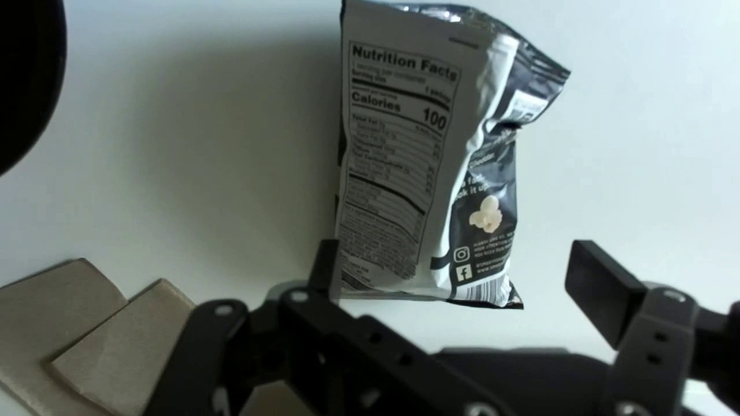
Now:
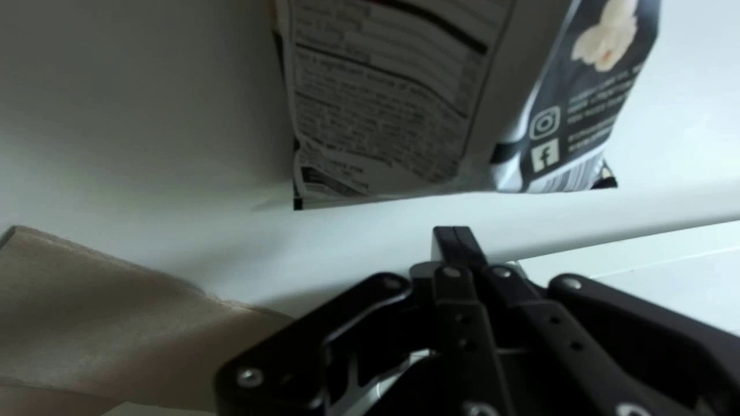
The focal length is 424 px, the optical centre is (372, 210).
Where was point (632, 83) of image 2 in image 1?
[509, 241]
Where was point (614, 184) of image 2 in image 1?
[521, 307]
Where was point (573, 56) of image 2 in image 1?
[470, 223]
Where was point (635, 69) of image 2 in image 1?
[508, 234]
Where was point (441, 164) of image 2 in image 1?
[407, 267]
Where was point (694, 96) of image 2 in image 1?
hidden
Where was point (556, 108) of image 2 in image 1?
[467, 247]
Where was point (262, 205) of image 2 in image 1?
hidden
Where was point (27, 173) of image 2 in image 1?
[185, 247]
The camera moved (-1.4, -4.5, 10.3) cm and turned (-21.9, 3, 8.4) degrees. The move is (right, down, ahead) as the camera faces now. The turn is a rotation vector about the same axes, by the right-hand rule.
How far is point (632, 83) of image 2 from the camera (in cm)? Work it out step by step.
Match in image 1: (509, 241)
Lens distortion: small
With the camera's turn undone = (509, 241) rotated by (21.9, -3, -8.4) degrees = (482, 56)
Shift in x = 482 - 632 = -150 px
Pixels from centre = 482 - 372 = 110 px
Depth = (focal length * move right - pixels from centre * move ahead) / shift = (424 * (-1.4) - 110 * 10.3) / (-150) = (-593.6 - 1133) / (-150) = -1726.6 / (-150) = 11.5 cm
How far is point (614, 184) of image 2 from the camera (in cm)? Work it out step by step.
Match in image 1: (521, 307)
Lens distortion: small
With the camera's turn undone = (521, 307) rotated by (21.9, -3, -8.4) degrees = (496, 122)
Shift in x = 496 - 614 = -118 px
Pixels from centre = 496 - 372 = 124 px
Depth = (focal length * move right - pixels from centre * move ahead) / shift = (424 * (-1.4) - 124 * 10.3) / (-118) = (-593.6 - 1277.2) / (-118) = -1870.8 / (-118) = 15.9 cm
